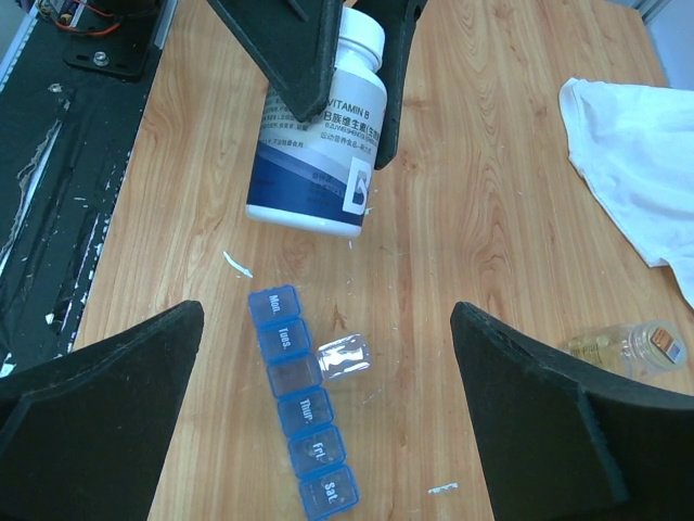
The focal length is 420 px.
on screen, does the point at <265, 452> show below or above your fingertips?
Below.
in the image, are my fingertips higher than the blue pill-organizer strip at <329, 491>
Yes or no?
Yes.
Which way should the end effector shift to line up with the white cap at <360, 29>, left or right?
Right.
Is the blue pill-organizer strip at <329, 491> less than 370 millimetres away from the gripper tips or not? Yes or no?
Yes.
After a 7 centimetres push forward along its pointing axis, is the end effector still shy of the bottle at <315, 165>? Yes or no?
No.
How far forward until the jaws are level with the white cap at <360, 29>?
9.0 centimetres.
